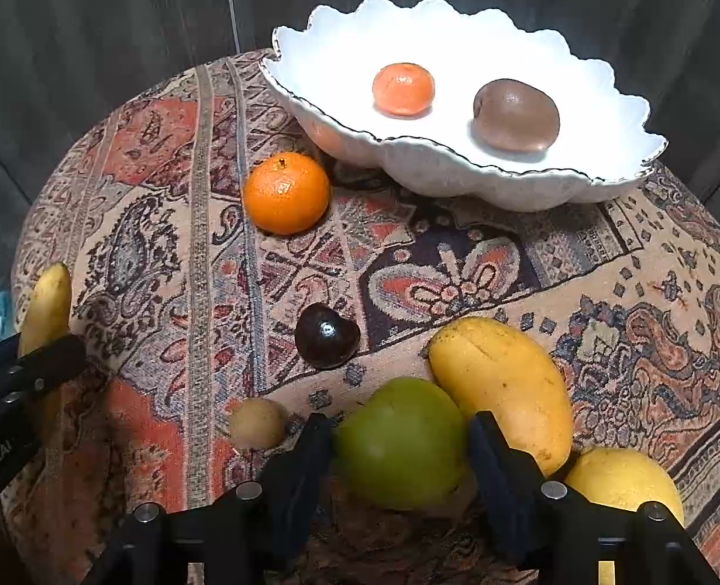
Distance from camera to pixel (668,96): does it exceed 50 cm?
No.
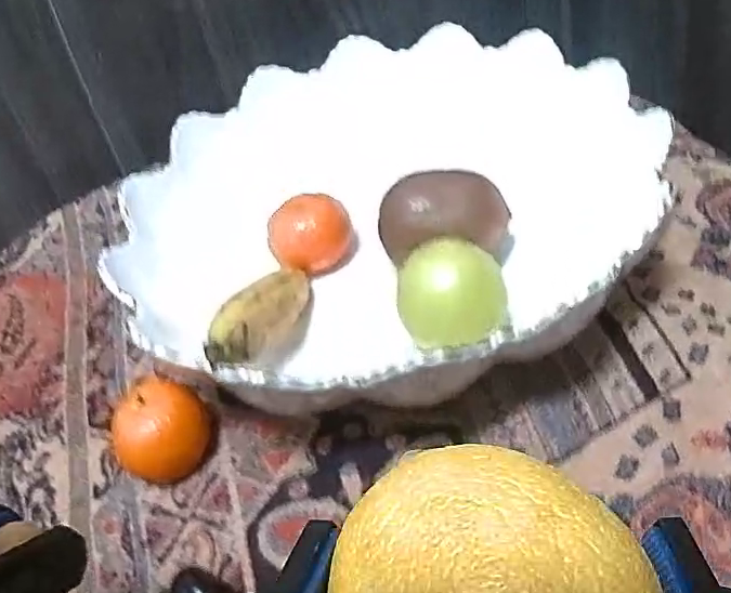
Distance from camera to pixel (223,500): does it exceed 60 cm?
No.
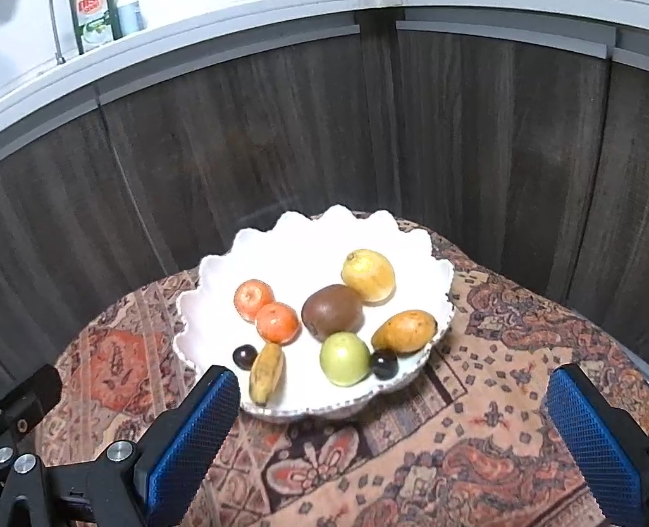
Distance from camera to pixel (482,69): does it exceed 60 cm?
No.
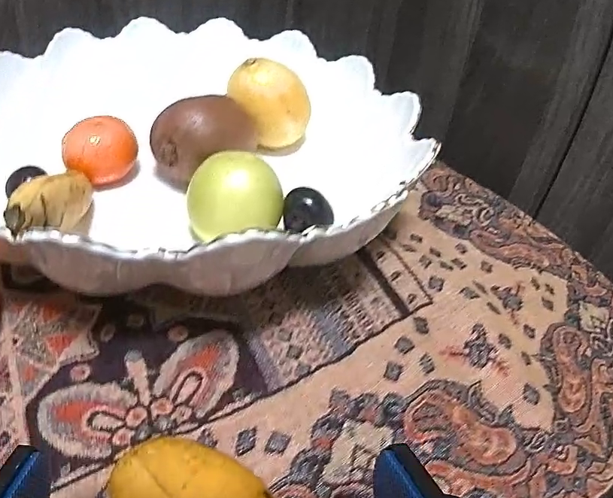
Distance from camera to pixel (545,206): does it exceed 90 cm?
No.
